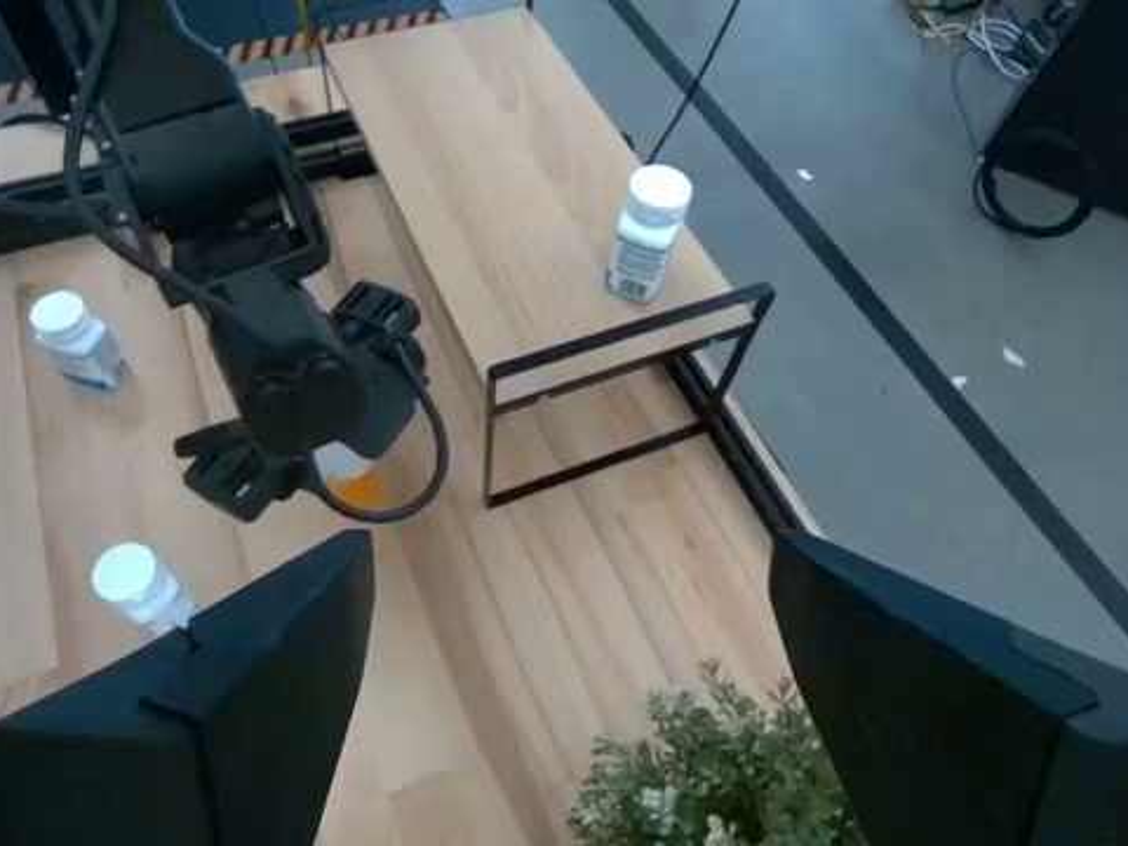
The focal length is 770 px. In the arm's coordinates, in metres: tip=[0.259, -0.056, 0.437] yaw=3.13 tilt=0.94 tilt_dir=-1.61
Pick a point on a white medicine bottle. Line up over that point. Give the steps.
White medicine bottle: pixel (135, 583)
Going straight down, the gripper lands at: (498, 843)
Error right in the picture ≈ -0.232 m
Error up in the picture ≈ 0.135 m
Picture right, in the arm's axes = (cos(yaw), sin(yaw)) = (cos(3.13), sin(3.13)) = (-1.000, 0.012)
Picture up, in the arm's axes = (-sin(yaw), cos(yaw)) = (-0.012, -1.000)
Move = error right × picture right + error up × picture up = -0.232 × (-1.000, 0.012) + 0.135 × (-0.012, -1.000) = (0.230, -0.138) m
Target = tip + move = (0.259, -0.056) + (0.230, -0.138) = (0.489, -0.194) m
Distance to move = √(0.230² + (-0.138)²) = 0.268 m
Lined up to begin with (within 0.02 m)? 0.268 ≥ 0.02, so no
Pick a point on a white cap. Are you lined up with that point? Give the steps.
White cap: pixel (659, 200)
Going straight down, the gripper lands at: (498, 843)
Error right in the picture ≈ 0.089 m
Error up in the picture ≈ 0.330 m
Picture right, in the arm's axes = (cos(yaw), sin(yaw)) = (cos(3.13), sin(3.13)) = (-1.000, 0.012)
Picture up, in the arm's axes = (-sin(yaw), cos(yaw)) = (-0.012, -1.000)
Move = error right × picture right + error up × picture up = 0.089 × (-1.000, 0.012) + 0.330 × (-0.012, -1.000) = (-0.093, -0.329) m
Target = tip + move = (0.259, -0.056) + (-0.093, -0.329) = (0.166, -0.385) m
Distance to move = √((-0.093)² + (-0.329)²) = 0.342 m
Lined up (within 0.02 m)? 0.342 ≥ 0.02, so no
